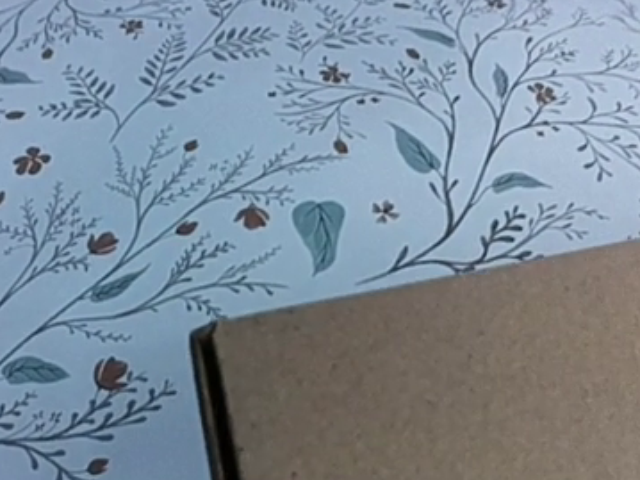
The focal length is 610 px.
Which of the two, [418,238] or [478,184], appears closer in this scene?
[418,238]

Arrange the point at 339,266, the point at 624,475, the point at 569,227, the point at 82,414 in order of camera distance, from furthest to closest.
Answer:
the point at 569,227 > the point at 339,266 > the point at 82,414 > the point at 624,475

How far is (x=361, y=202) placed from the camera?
0.755 ft

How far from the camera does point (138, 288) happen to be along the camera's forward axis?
19.9 centimetres

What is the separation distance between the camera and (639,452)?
0.216 feet

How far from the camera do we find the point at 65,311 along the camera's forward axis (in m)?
0.190

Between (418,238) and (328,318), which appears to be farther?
(418,238)

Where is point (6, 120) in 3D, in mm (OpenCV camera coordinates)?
(-143, -58, 250)

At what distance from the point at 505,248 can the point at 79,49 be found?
8.95 inches

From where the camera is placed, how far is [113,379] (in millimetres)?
177

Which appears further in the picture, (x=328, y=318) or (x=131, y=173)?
(x=131, y=173)

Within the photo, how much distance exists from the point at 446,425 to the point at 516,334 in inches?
0.63

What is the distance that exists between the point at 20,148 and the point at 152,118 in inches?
2.34

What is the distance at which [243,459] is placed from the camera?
0.065m

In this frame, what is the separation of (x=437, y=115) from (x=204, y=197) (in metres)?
0.112

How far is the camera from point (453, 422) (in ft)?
0.224

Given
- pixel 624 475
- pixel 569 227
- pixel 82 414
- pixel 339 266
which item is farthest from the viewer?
pixel 569 227

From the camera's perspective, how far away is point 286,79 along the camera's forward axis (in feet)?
0.907

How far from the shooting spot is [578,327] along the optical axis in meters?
0.076

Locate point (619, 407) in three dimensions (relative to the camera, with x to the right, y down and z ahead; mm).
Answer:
(39, 20, 69)

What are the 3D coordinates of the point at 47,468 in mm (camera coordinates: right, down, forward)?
(-80, 66, 157)

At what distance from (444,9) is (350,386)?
308mm

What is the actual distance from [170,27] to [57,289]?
0.167m
